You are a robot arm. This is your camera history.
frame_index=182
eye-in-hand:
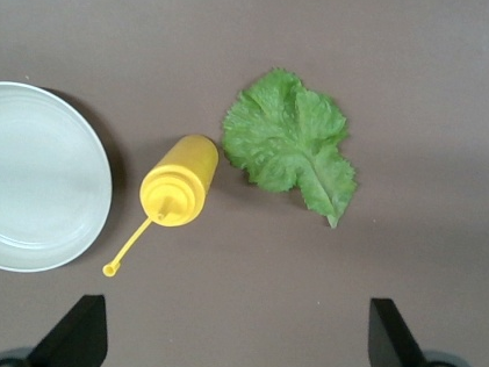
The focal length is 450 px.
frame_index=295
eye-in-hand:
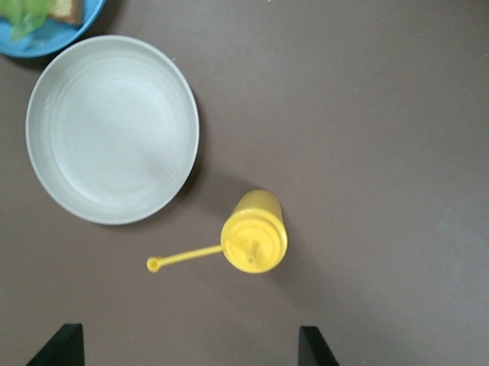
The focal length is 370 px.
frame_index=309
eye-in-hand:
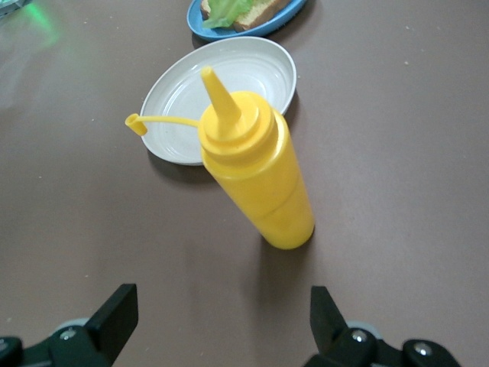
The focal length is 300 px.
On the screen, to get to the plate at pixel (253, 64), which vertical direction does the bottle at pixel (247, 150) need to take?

Up

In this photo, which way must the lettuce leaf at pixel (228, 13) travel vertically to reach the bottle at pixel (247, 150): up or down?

Down

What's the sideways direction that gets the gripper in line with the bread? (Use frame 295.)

Left

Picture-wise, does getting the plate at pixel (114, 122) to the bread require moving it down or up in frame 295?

Up

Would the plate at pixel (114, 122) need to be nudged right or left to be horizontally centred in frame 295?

Right

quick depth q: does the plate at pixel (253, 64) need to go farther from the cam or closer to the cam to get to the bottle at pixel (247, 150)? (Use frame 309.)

Closer

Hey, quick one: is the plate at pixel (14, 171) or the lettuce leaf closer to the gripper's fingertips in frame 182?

The lettuce leaf

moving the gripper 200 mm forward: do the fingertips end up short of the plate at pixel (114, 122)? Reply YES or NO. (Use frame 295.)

YES

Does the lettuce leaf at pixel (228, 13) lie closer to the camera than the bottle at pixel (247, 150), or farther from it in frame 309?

Farther

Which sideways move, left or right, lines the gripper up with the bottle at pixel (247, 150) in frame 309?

Right

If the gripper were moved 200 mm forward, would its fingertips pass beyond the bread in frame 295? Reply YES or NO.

NO

